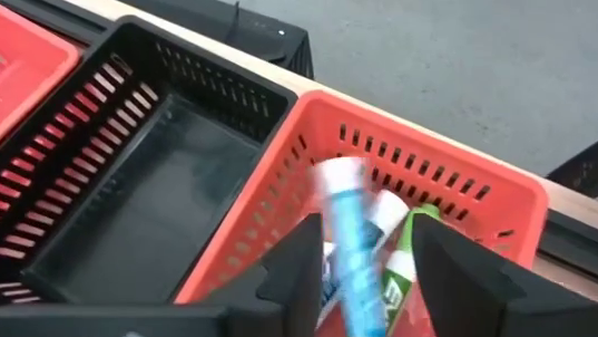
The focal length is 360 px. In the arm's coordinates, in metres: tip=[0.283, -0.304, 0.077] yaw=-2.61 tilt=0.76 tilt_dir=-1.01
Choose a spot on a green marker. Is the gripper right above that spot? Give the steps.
Green marker: pixel (400, 271)
Where the gripper would land: (356, 263)
Offset right in the image ≈ 0.018 m
Offset up in the image ≈ -0.007 m
Image right, in the arm's axes = (cos(yaw), sin(yaw)) = (cos(-2.61), sin(-2.61)) = (-0.862, -0.507)
Image up, in the arm's axes = (-sin(yaw), cos(yaw)) = (0.507, -0.862)
Move = offset right × image right + offset up × image up = 0.018 × (-0.862, -0.507) + (-0.007) × (0.507, -0.862) = (-0.019, -0.003) m
New position = tip + move = (0.283, -0.304) + (-0.019, -0.003) = (0.264, -0.307) m
Distance to move = √((-0.019)² + (-0.003)²) = 0.019 m
Lined up (within 0.02 m)? 0.019 < 0.02, so yes
